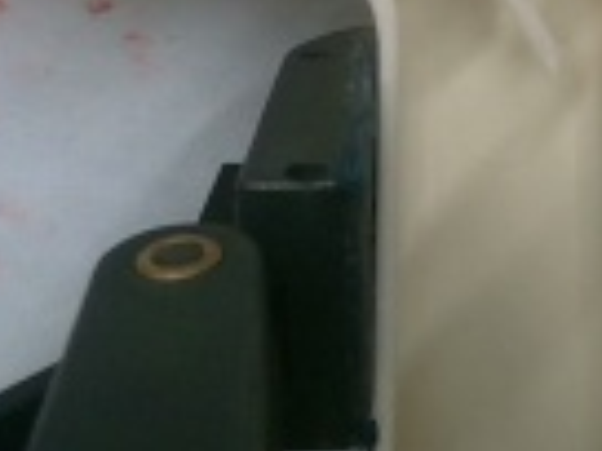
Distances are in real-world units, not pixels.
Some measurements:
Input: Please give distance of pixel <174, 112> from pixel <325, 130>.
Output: 4.1 centimetres
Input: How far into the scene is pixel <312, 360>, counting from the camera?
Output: 7.6 centimetres
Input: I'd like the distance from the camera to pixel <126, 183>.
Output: 11.5 centimetres
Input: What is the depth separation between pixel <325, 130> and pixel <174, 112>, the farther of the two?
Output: 3.7 centimetres
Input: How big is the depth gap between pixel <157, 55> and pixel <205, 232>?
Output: 4.2 centimetres
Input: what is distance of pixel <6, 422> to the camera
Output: 6.7 centimetres
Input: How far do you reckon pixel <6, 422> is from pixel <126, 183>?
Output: 5.1 centimetres
